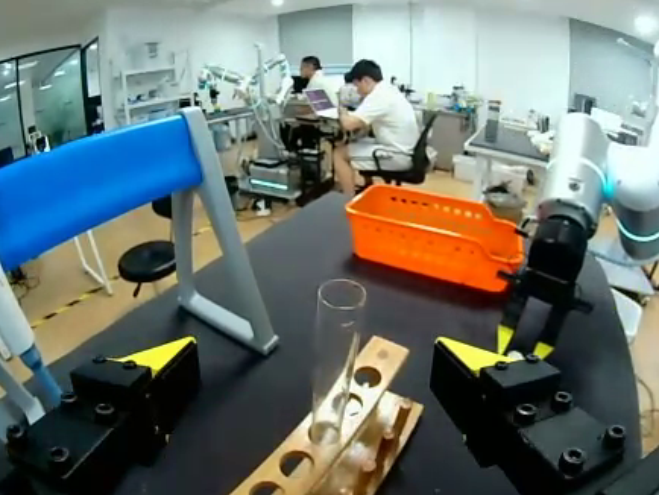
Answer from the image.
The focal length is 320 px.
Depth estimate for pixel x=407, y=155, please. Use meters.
2.143 meters
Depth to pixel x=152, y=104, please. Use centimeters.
363.1 centimeters
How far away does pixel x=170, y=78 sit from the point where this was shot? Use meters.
3.966 meters
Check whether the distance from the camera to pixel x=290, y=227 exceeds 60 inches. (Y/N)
N
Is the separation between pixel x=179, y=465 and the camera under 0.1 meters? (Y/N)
N
